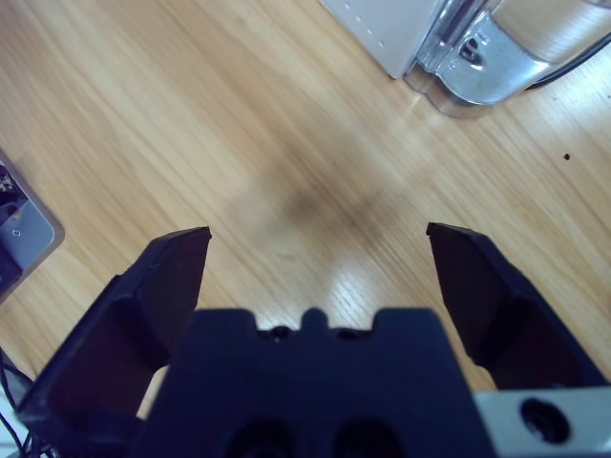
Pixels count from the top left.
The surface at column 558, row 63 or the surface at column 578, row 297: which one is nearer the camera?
the surface at column 558, row 63
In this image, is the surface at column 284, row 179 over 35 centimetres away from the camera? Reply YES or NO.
NO
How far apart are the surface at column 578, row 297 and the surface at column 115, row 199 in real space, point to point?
about 36.9 centimetres
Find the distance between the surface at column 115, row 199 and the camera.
about 21.7 centimetres
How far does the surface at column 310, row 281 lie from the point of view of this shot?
about 22.0 centimetres
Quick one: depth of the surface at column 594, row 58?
about 21.5 centimetres
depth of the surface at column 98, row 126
about 21.6 centimetres
